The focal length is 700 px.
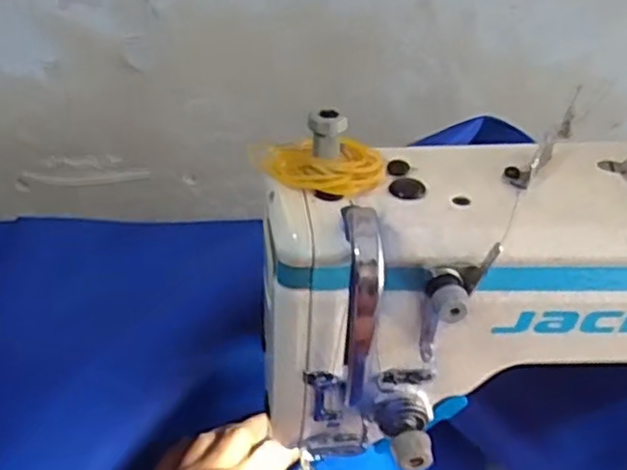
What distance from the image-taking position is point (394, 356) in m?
0.33

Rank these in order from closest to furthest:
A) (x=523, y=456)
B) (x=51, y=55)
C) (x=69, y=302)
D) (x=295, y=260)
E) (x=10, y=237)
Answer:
(x=295, y=260) → (x=523, y=456) → (x=69, y=302) → (x=10, y=237) → (x=51, y=55)

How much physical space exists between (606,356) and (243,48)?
529 millimetres

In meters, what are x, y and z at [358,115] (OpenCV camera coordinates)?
(0.051, -0.134, 0.785)

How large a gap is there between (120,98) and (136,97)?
16mm

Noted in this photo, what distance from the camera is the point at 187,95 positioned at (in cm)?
76.2

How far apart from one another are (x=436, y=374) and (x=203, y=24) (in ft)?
1.67

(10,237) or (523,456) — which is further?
(10,237)

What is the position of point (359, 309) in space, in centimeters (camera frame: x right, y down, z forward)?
(1.8, 2.8, 26.6)

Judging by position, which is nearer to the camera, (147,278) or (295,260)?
(295,260)

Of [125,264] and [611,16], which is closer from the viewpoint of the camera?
[125,264]

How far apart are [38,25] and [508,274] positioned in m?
0.58

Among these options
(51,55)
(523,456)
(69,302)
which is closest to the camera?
(523,456)

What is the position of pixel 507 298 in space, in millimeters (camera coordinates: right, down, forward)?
(85, 28, 306)

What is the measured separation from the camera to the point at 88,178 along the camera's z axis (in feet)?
2.58

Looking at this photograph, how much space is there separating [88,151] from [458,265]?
587 millimetres

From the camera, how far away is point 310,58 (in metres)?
0.76

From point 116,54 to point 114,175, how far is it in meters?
0.14

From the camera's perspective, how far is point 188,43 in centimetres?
72.6

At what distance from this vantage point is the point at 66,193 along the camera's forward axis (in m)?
0.79

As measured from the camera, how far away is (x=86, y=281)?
1.737ft

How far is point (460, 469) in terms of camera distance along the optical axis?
43.2cm

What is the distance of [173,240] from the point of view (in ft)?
1.85
